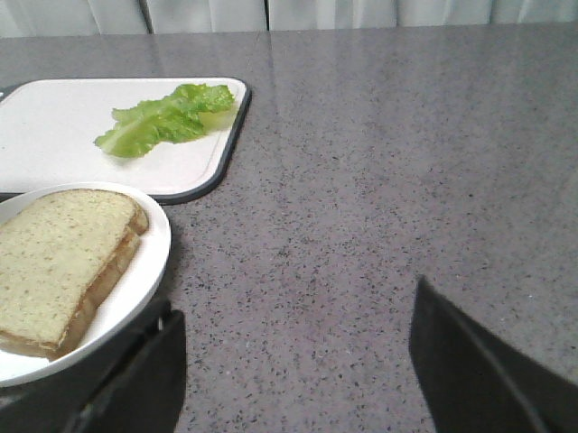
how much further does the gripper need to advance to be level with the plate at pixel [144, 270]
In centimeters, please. roughly 18.7 cm
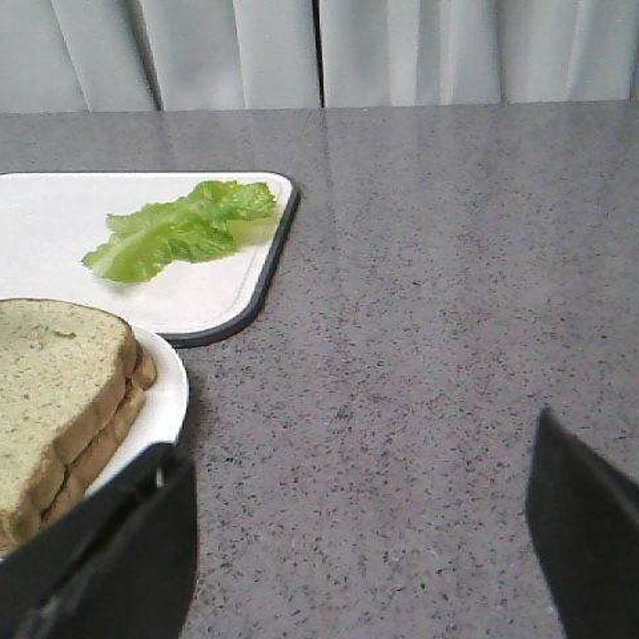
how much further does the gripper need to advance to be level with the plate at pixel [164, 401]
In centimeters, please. roughly 22.0 cm
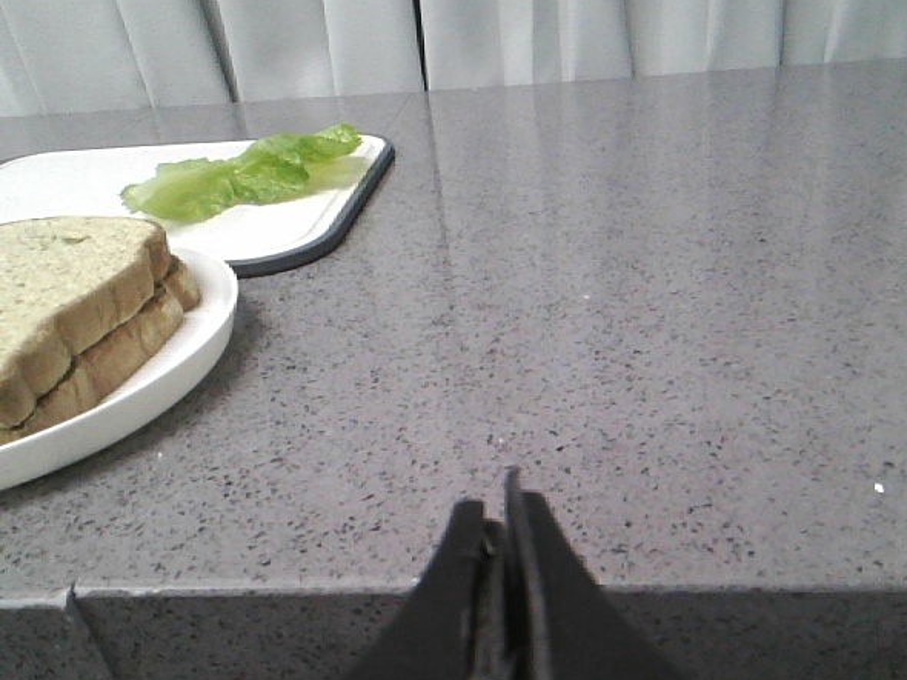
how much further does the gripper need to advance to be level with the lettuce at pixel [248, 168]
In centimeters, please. roughly 37.1 cm
